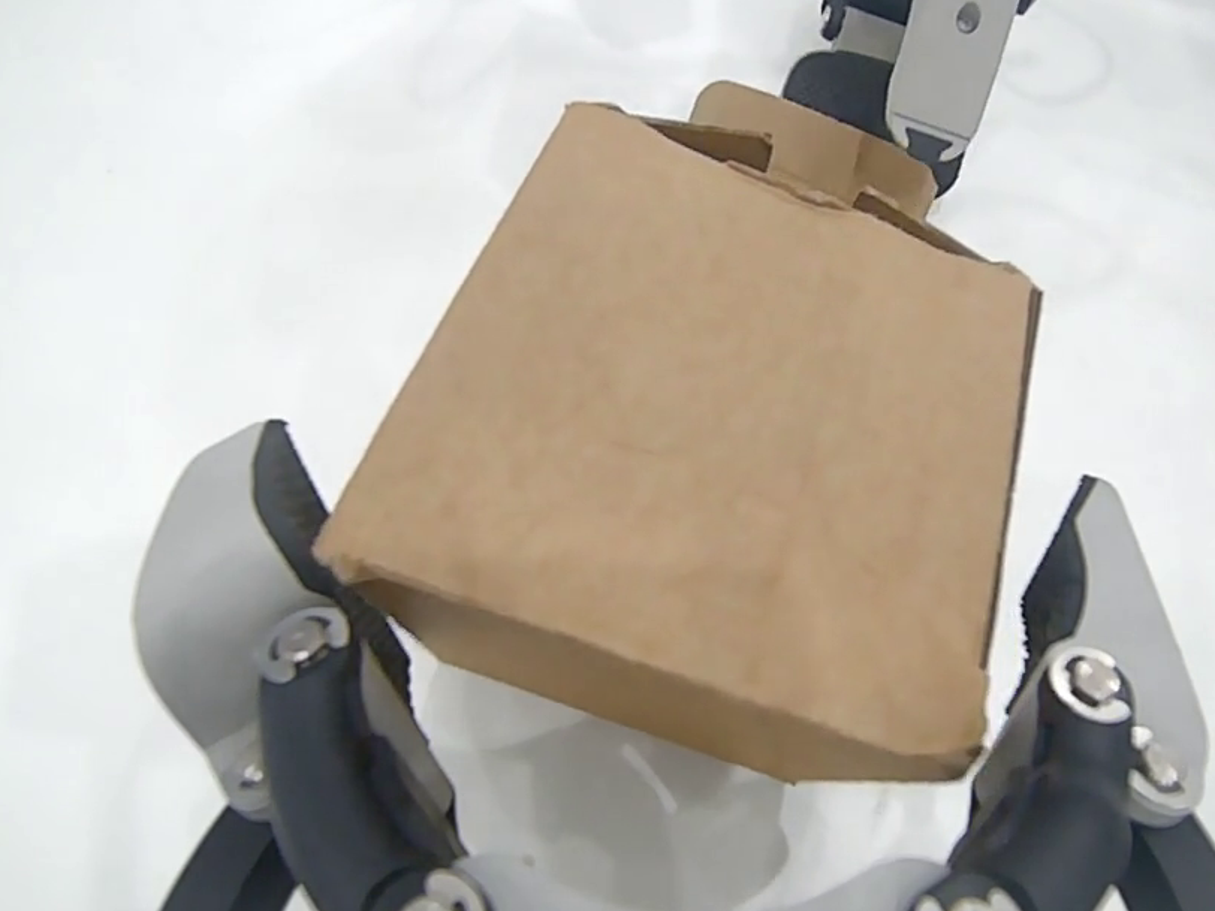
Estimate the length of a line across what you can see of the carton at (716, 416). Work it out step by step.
Real span: about 8.0 cm
Edges: (441, 320), (1007, 519)
Apparent span = sqrt((1007 - 441)^2 + (519 - 320)^2) = 600 px
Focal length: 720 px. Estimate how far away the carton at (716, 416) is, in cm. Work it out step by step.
Depth = focal length * real span / apparent span = 720 * 8.0 / 600 = 9.6 cm
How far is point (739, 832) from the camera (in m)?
0.148
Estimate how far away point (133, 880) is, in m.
0.125
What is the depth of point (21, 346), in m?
0.162
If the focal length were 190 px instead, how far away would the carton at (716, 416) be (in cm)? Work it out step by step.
Depth = focal length * real span / apparent span = 190 * 8.0 / 600 = 2.5 cm
